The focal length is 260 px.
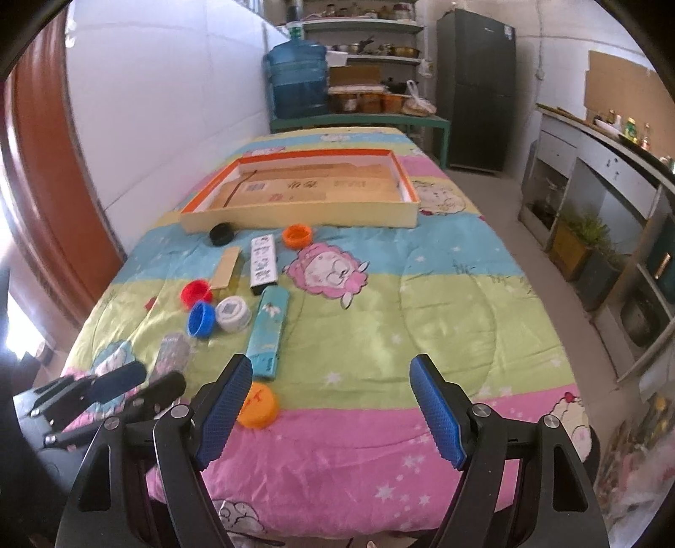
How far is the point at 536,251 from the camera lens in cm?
107.3

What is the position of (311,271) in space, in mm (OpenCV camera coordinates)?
(-20, -16, 242)

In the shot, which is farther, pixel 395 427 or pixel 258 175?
pixel 258 175

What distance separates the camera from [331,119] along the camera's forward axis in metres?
0.955

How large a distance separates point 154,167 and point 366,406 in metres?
0.475

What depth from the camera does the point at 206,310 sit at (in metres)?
0.187

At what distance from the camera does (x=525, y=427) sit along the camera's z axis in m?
0.061

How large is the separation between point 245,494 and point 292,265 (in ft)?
0.651

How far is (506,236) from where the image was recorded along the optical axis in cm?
117.8

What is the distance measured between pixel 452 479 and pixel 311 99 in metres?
1.267

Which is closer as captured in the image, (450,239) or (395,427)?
(395,427)

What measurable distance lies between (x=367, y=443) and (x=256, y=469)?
0.068m

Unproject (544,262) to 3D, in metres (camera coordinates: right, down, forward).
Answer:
(1.084, -0.132, 1.007)

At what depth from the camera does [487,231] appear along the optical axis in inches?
11.15

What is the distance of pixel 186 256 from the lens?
274mm

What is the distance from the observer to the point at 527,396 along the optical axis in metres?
0.137

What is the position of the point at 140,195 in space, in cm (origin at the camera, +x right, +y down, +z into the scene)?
(-31.1, -15.1, 31.6)

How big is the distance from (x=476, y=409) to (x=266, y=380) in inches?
5.28

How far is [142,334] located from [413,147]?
657 millimetres

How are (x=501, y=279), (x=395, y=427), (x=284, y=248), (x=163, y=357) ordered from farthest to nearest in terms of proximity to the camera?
(x=284, y=248), (x=501, y=279), (x=163, y=357), (x=395, y=427)

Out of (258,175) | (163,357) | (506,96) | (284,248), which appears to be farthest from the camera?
(506,96)

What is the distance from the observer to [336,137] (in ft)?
2.103

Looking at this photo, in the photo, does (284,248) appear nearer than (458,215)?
Yes
